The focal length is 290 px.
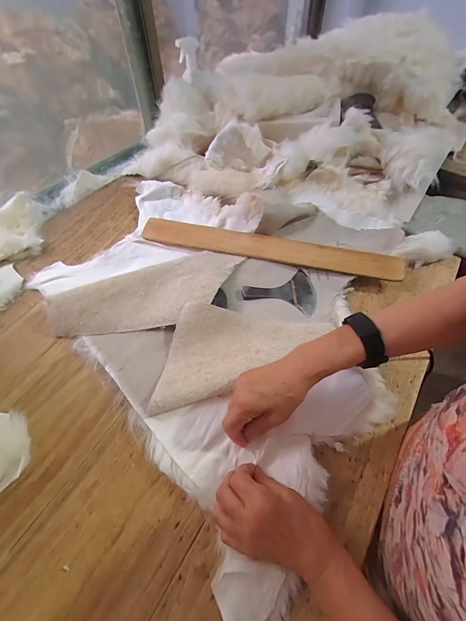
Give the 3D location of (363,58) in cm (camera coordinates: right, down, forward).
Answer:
(31.3, -60.5, 70.6)

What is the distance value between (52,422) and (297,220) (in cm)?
54.8

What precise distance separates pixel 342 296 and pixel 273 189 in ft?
0.919

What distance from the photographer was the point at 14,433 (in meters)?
0.374

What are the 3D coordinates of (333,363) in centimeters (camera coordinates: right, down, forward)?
(11.6, 6.1, 33.9)

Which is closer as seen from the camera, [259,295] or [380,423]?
[380,423]

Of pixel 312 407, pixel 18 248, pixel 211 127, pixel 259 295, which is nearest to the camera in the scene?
pixel 312 407

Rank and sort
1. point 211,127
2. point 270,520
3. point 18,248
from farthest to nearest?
point 211,127 > point 18,248 > point 270,520

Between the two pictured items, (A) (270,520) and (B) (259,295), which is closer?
(A) (270,520)

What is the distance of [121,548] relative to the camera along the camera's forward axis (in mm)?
329

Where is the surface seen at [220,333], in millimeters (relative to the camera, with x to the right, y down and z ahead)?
(-20, 37, 471)

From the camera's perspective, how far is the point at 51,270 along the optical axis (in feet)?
1.848

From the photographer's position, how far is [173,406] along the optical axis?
15.77 inches

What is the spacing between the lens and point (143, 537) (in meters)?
0.334

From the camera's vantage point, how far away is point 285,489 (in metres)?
0.324

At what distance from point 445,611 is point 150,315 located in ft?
1.465

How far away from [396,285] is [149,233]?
494 mm

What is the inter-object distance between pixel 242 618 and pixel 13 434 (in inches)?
13.00

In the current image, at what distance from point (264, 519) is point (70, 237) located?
2.061 feet

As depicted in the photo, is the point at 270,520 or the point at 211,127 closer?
the point at 270,520

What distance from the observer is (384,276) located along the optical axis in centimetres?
53.4

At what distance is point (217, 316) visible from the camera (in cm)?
47.6

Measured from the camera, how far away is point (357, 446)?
388 mm
